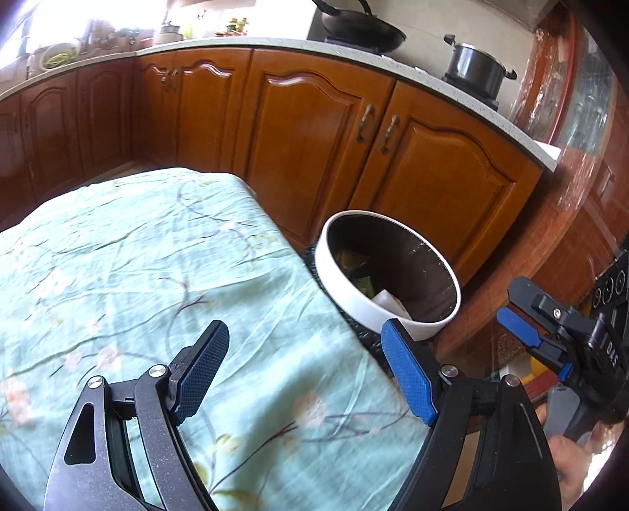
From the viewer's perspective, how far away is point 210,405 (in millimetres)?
144

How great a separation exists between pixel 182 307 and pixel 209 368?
0.134 metres

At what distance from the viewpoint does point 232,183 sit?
0.363 metres

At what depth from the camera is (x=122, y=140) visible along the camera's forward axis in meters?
1.025

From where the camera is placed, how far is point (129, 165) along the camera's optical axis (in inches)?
45.57

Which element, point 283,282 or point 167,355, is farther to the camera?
point 283,282

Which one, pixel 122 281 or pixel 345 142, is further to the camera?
pixel 345 142

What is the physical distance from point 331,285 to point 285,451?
0.534 feet

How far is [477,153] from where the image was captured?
1.462 feet

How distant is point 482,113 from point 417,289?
442mm

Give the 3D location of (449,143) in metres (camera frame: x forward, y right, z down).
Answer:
(0.474, 0.367, -0.286)

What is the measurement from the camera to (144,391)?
0.057 meters

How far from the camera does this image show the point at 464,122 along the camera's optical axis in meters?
0.421

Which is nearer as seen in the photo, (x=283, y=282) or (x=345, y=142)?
(x=283, y=282)

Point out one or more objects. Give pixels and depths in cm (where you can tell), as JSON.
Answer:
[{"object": "round bin", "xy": [365, 304], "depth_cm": 21.8}, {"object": "pot", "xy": [476, 67]}, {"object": "wok", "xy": [361, 27]}, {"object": "cloth-covered table", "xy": [138, 275], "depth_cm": 20.9}]

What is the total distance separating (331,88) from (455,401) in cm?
69.5

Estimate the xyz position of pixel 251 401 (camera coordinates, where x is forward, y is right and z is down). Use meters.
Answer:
(0.152, -0.038, 0.105)

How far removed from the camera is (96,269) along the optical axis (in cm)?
19.6
